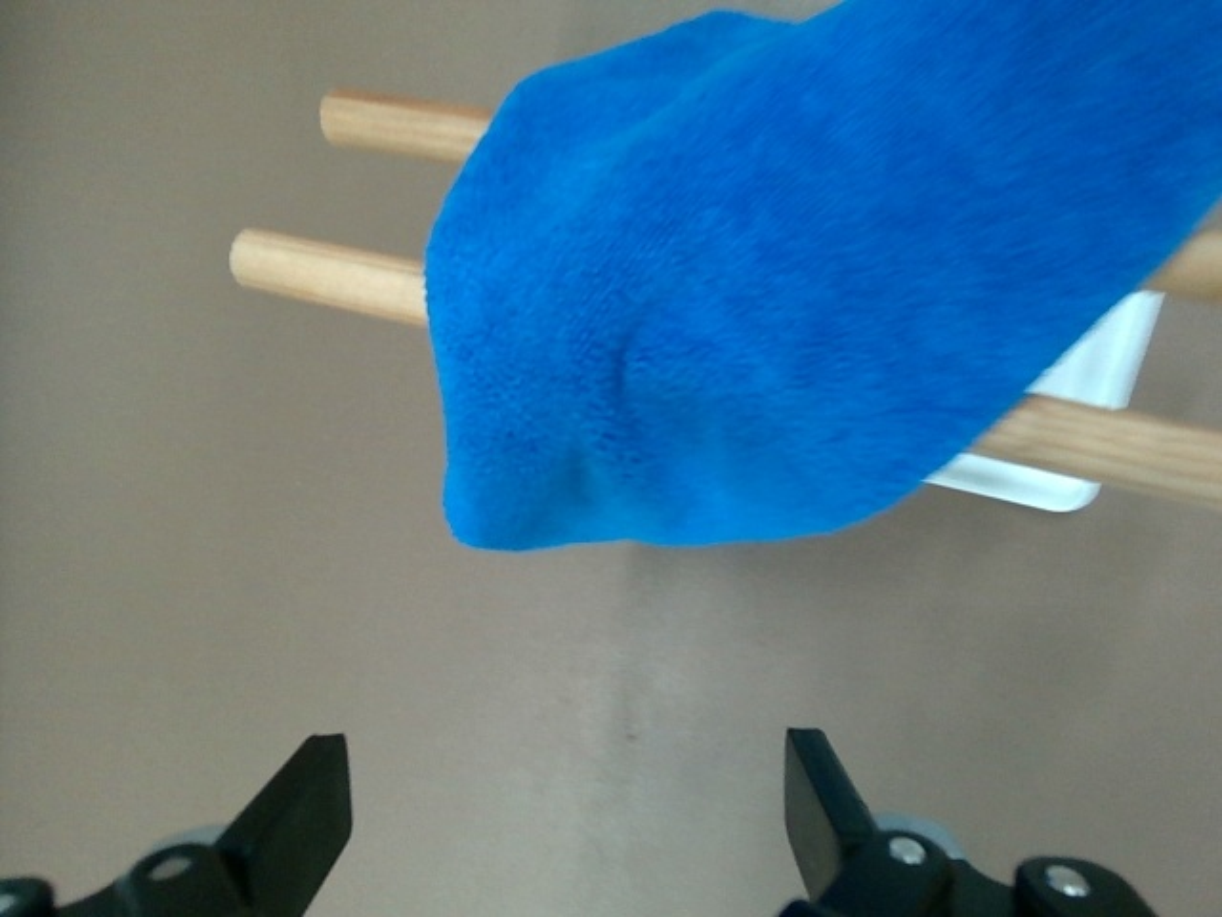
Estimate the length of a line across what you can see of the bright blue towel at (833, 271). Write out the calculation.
True span ~ 14.4 cm
Edge pixels: (428, 281), (1161, 264)
Apparent span = sqrt((1161 - 428)**2 + (281 - 264)**2) = 733 px
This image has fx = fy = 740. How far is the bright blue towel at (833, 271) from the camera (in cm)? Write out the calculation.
Distance from the camera = focal length * true span / apparent span = 740 * 14.4 / 733 = 14.5 cm
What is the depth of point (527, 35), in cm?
29.1
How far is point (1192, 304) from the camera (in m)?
0.243
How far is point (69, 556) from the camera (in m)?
0.407
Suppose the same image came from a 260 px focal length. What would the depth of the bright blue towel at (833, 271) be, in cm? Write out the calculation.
Distance from the camera = focal length * true span / apparent span = 260 * 14.4 / 733 = 5.1 cm
